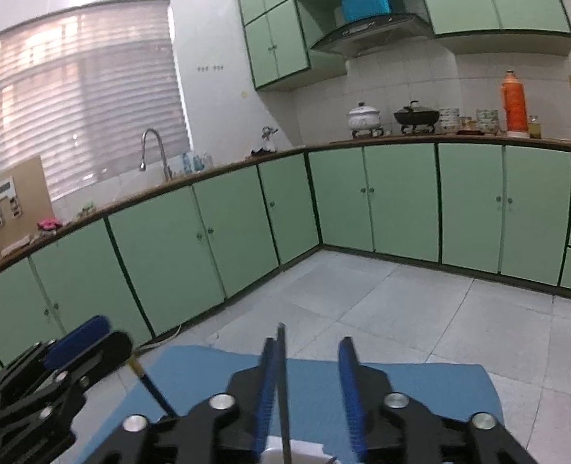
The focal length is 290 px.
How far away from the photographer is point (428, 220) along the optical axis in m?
1.534

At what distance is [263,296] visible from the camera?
68.61 inches

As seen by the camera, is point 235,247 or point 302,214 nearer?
point 235,247

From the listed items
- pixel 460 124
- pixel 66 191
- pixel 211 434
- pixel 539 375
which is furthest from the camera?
pixel 66 191

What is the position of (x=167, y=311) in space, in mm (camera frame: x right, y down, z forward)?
(-647, 410, 1455)

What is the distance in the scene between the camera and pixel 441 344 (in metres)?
1.016

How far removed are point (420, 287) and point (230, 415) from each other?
1609 mm

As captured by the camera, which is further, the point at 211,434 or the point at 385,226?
the point at 385,226

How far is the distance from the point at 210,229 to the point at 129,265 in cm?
48.8

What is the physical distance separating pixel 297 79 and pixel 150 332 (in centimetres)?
209.1

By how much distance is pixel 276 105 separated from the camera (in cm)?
252.7

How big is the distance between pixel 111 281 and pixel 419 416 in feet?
4.925

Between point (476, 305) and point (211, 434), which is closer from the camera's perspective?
point (211, 434)

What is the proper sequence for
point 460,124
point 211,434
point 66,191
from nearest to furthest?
point 211,434 → point 460,124 → point 66,191

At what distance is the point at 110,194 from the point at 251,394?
6.479ft

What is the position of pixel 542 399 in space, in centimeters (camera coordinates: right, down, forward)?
(87.4, 53.7, 57.7)

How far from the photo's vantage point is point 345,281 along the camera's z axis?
5.648ft

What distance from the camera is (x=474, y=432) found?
0.052 meters

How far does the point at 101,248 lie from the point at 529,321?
2040 mm

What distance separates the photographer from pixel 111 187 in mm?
1667

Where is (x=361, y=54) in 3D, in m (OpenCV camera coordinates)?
(0.560, -1.435, 1.977)

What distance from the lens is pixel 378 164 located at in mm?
1665

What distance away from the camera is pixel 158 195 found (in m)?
1.384
